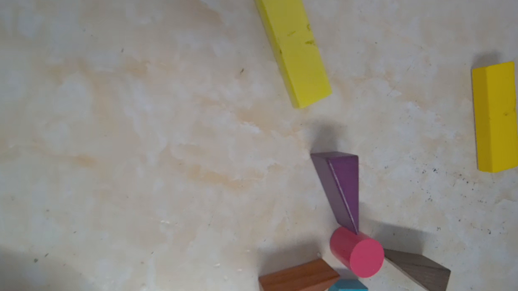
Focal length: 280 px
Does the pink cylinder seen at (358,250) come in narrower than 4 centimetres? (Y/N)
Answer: Y.
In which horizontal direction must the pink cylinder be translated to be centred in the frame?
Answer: Left.
